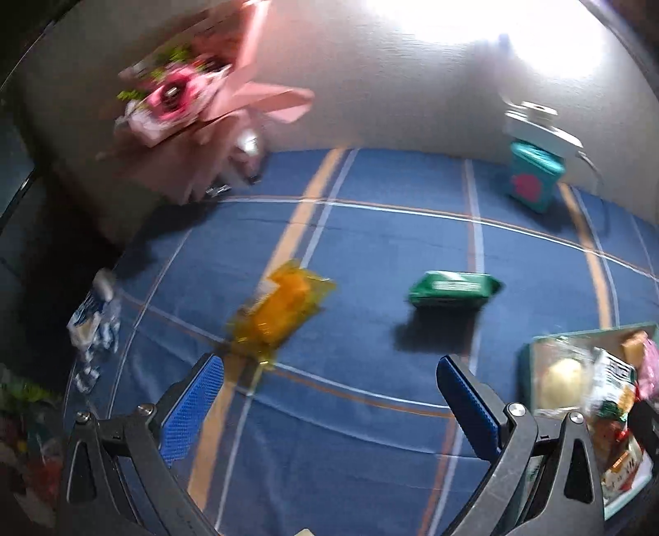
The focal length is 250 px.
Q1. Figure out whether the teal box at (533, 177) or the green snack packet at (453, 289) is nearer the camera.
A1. The green snack packet

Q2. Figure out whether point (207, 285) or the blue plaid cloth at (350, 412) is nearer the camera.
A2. The blue plaid cloth at (350, 412)

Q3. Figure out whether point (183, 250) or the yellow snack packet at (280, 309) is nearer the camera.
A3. The yellow snack packet at (280, 309)

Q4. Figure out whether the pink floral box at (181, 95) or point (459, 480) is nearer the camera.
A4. Point (459, 480)

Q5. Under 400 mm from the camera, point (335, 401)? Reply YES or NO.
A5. YES

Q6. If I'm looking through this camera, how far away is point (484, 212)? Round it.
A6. 11 in

